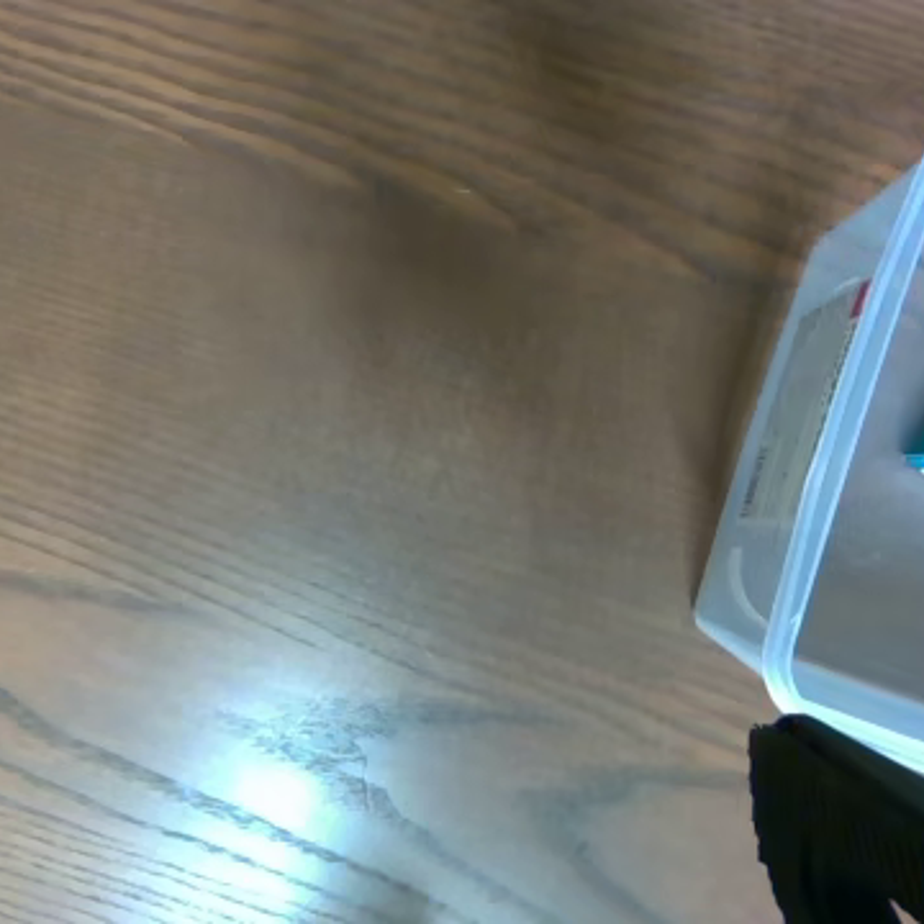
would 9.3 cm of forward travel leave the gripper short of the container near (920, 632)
yep
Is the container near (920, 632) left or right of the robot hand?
right
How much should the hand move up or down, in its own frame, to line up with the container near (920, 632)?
down: 12.5 cm
